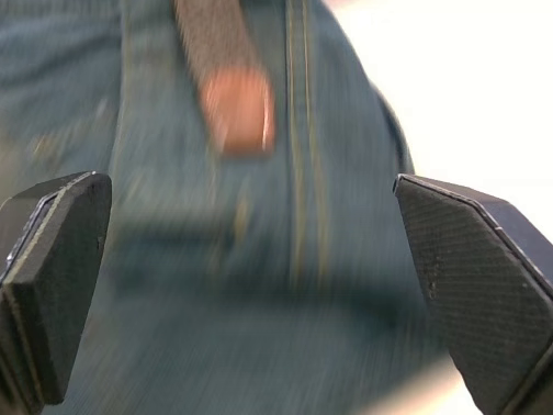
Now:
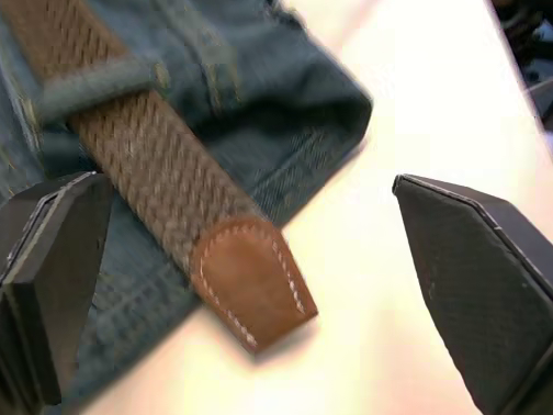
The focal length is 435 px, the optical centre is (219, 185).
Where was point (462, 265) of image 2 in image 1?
on the gripper
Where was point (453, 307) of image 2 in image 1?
on the gripper
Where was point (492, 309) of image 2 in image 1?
on the gripper
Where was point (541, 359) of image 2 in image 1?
on the gripper
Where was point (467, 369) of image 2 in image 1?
on the gripper
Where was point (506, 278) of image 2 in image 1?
on the gripper
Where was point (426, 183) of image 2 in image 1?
on the gripper
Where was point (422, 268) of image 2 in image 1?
on the gripper
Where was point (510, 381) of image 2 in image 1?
on the gripper
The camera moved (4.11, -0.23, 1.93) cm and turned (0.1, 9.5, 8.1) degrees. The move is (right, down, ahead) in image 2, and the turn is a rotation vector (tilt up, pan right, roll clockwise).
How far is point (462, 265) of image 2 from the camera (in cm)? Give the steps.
Match in image 1: it moves with the camera, so can't triangulate
Depth by eye: about 7.6 cm
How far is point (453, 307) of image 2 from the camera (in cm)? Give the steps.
Match in image 1: it moves with the camera, so can't triangulate
Depth by eye: about 7.9 cm
